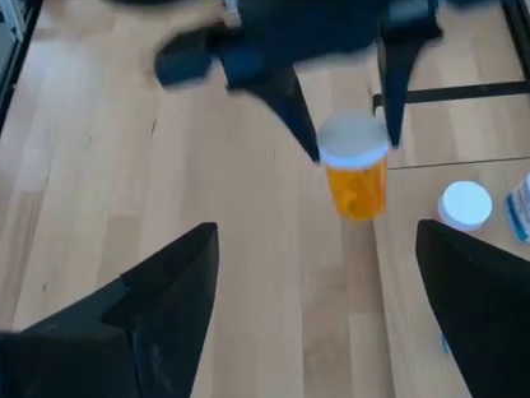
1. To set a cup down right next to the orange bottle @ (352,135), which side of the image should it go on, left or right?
right
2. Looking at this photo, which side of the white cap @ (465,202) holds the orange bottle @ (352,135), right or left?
left
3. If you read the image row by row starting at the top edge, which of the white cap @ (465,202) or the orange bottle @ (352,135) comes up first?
the orange bottle
